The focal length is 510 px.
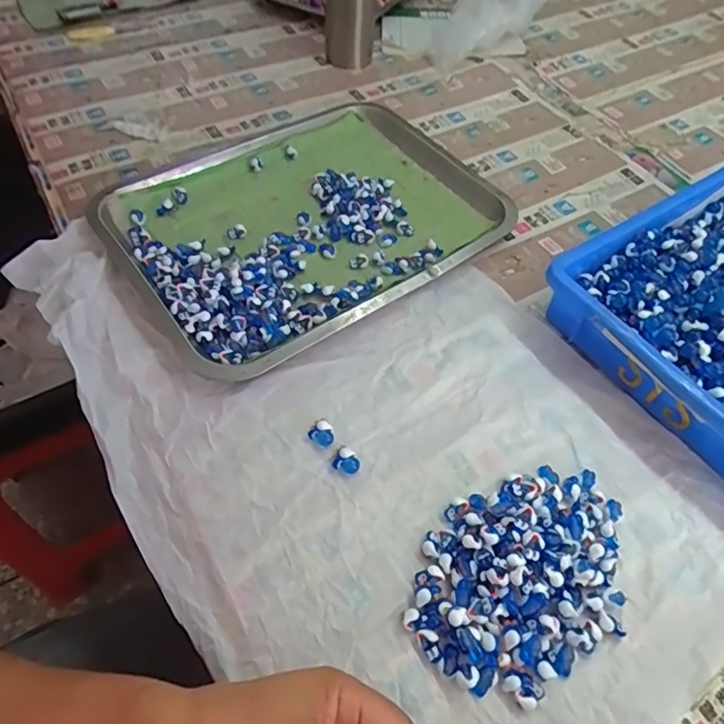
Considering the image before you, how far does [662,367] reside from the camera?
14.25 inches

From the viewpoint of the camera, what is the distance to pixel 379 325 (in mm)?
440

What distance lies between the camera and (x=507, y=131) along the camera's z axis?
24.42 inches

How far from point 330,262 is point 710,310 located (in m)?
0.315

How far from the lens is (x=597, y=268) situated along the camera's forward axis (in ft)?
1.448

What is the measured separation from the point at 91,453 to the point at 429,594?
0.902 m

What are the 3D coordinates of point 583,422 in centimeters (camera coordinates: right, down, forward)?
(16.9, 4.6, 39.4)

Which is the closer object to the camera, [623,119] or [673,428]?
[673,428]

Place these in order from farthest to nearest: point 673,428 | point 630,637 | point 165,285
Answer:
1. point 165,285
2. point 673,428
3. point 630,637

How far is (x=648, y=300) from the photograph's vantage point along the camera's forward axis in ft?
1.339

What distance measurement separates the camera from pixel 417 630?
1.002ft

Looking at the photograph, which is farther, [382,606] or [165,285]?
[165,285]

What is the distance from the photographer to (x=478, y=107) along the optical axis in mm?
640

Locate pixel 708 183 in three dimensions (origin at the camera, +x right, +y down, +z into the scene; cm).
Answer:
(32.4, -16.7, 48.0)

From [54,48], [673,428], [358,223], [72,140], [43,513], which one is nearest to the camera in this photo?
[673,428]

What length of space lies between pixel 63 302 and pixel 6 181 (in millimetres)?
544

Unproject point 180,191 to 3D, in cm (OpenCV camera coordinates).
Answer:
(-18.2, -17.1, 51.6)

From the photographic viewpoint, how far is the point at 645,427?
1.302ft

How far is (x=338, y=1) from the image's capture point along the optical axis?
2.038 feet

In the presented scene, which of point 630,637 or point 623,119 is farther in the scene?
point 623,119

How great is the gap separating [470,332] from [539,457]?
0.122m

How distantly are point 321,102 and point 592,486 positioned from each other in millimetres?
534

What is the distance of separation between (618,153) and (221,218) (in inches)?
17.95
